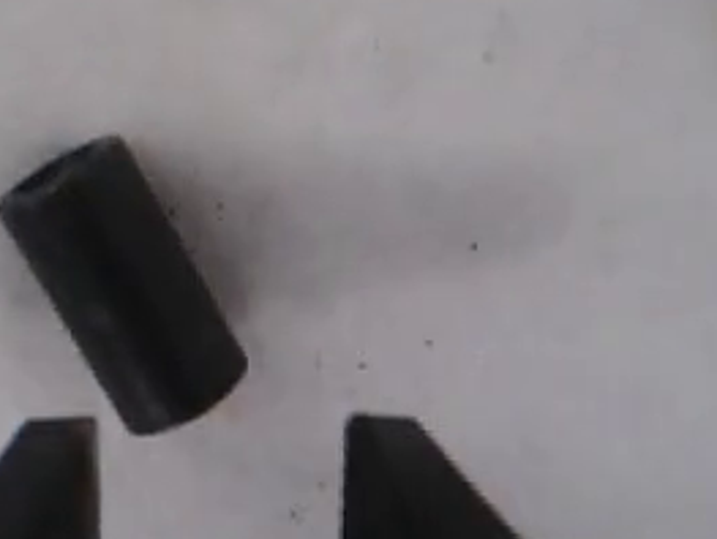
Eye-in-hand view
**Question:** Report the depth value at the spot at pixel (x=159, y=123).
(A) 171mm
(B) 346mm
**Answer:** A

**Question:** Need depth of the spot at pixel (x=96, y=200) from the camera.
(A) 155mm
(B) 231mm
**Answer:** A

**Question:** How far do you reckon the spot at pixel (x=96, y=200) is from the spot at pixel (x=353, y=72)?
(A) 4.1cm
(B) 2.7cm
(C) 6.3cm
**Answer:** A

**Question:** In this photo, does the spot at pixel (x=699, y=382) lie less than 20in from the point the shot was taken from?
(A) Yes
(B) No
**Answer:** A

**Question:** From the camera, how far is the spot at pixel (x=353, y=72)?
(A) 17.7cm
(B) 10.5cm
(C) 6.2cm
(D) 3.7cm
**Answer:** A

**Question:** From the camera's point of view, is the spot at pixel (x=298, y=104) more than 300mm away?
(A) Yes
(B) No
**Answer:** B

